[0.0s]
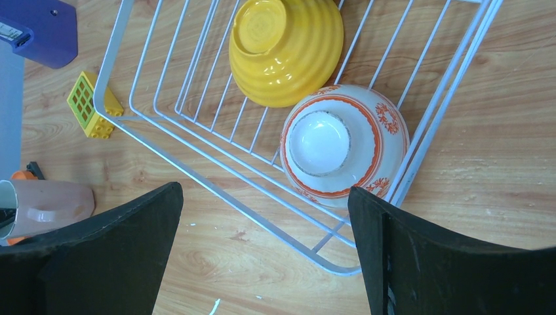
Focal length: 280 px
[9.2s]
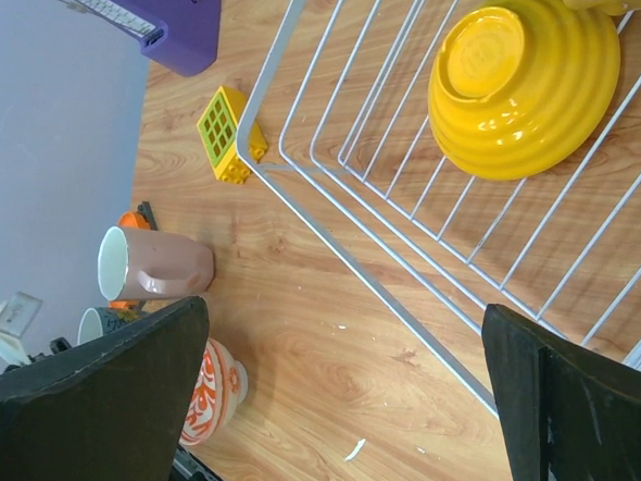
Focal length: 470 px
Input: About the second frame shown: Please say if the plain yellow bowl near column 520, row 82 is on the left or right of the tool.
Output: right
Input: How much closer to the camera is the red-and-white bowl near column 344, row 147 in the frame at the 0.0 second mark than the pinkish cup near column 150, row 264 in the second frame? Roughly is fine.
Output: 12 in
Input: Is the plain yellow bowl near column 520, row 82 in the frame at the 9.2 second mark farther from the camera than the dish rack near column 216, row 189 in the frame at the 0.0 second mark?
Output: yep
